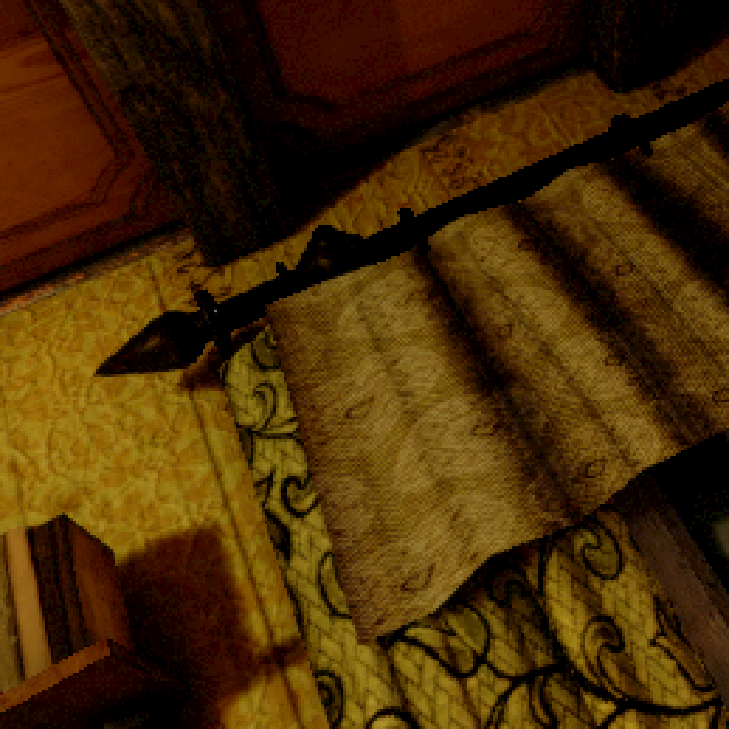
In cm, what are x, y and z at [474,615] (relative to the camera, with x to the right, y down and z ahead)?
(15, 30, 122)

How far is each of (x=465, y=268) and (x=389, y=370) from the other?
196 mm

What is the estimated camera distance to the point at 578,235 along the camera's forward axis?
1.35 meters

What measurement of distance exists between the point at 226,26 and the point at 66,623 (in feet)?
2.73

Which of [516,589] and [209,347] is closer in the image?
[516,589]

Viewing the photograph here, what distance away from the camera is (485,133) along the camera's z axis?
1737 millimetres

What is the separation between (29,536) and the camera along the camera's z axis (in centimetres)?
128

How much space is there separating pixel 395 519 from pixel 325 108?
0.77 m

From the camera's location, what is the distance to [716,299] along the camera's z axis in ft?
4.17

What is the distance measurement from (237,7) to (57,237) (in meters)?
0.53

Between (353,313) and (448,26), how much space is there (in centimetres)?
60

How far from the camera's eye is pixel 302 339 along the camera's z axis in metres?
1.35

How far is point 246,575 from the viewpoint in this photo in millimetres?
1454

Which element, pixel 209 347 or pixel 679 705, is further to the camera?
pixel 209 347

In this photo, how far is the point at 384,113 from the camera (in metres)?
1.71

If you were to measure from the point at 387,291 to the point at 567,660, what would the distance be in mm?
546

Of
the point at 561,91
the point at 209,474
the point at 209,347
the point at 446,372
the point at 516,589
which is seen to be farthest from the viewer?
the point at 561,91

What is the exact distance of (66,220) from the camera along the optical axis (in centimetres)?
165

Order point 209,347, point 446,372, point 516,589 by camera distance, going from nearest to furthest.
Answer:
point 516,589 → point 446,372 → point 209,347

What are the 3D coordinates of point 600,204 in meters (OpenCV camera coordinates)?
(0.37, -0.25, 1.36)

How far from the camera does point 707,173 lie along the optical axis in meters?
1.35

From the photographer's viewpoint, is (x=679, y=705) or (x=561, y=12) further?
(x=561, y=12)

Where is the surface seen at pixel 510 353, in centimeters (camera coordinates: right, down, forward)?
(21, -2, 129)
